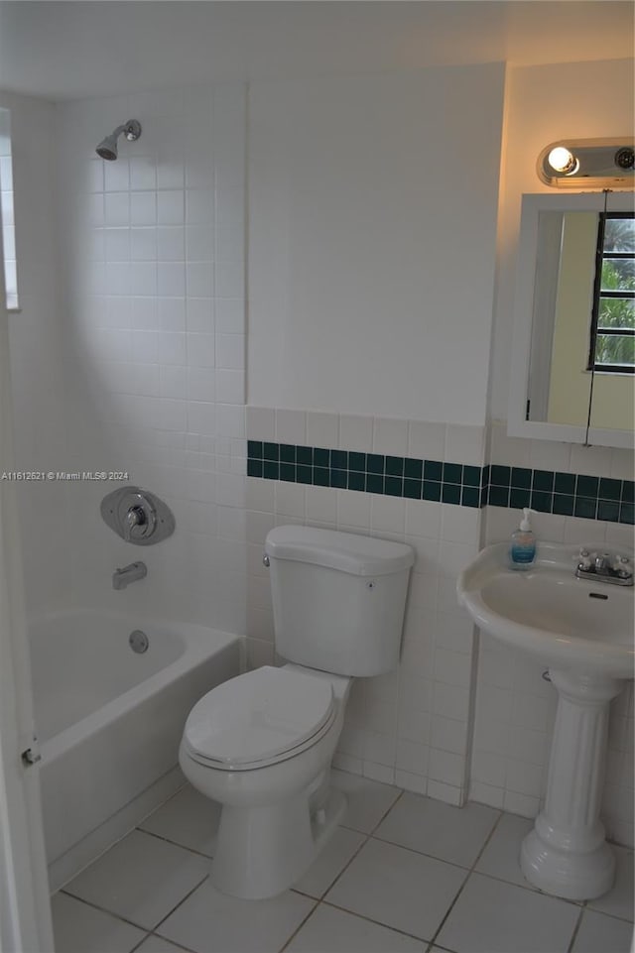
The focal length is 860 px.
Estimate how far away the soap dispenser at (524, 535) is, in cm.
241.8
